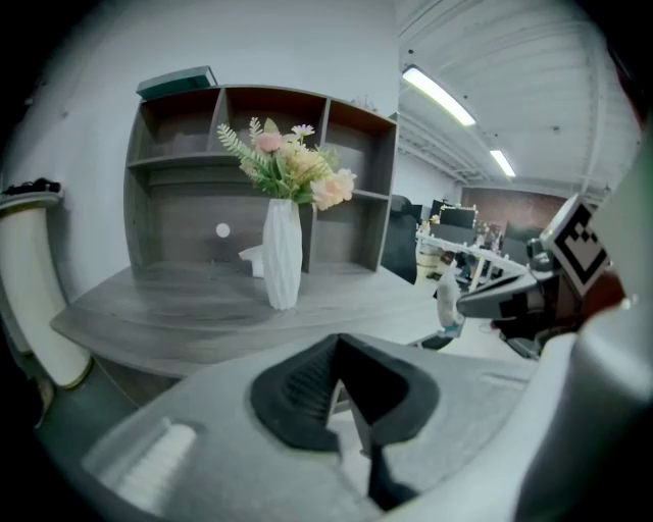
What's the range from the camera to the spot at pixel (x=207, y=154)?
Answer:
29.5 centimetres
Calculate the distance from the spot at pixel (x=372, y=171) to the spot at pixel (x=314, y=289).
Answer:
49.4 centimetres
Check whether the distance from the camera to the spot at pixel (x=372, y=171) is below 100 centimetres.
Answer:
yes
